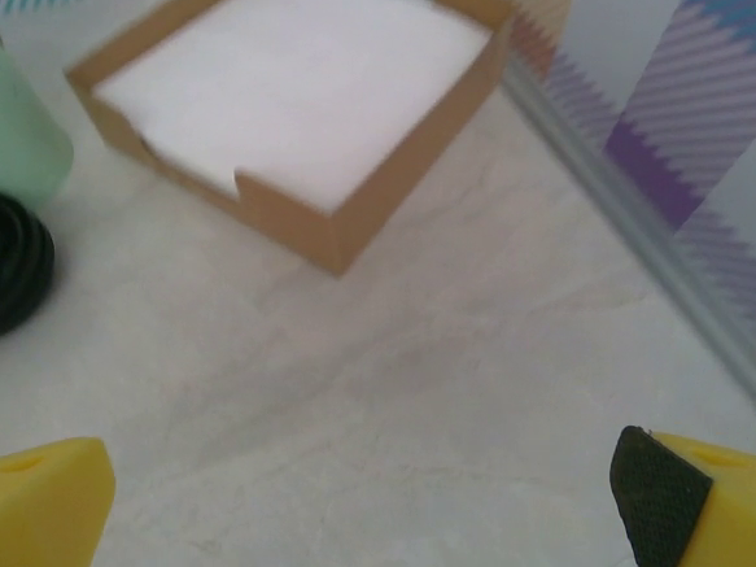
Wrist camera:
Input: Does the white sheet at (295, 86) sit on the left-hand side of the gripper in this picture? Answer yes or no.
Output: Yes.
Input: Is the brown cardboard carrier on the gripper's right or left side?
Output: Left.
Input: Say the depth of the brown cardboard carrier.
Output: Approximately 10.2 inches.
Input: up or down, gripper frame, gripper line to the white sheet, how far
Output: Up: 1.4 inches.
